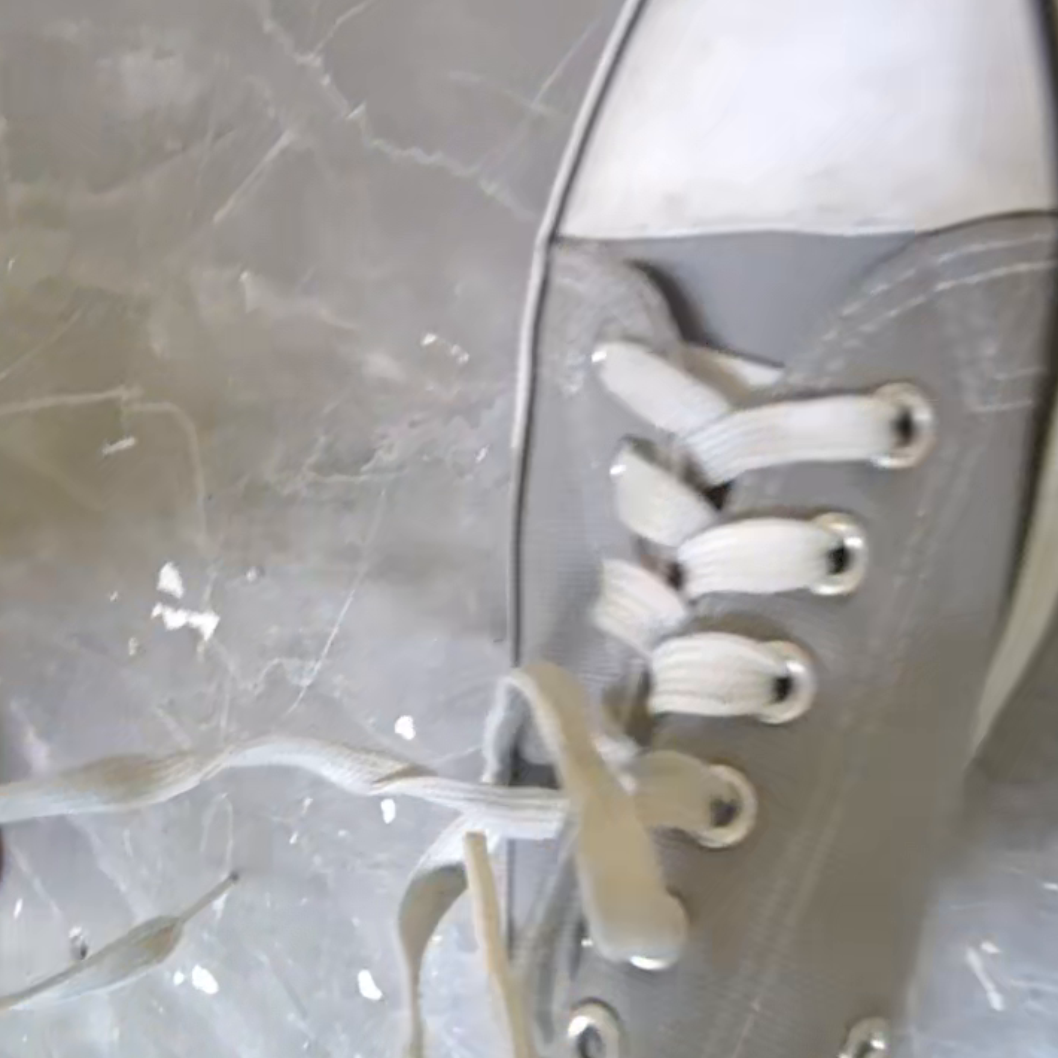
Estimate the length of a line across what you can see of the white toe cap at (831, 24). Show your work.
True size ≈ 5.6 cm
Edge pixels: (623, 29), (1044, 20)
Size in the image = √((1044 − 623)² + (29 − 20)²) = 421 px
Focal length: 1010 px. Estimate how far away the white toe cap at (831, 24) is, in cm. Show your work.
Depth = focal length × true size / size in the image = 1010 × 5.6 / 421 = 13.4 cm
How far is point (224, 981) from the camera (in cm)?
25.4
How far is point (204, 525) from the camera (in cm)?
25.1
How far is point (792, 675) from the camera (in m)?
0.125
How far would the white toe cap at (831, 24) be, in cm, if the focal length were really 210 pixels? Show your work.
Depth = focal length × true size / size in the image = 210 × 5.6 / 421 = 2.8 cm
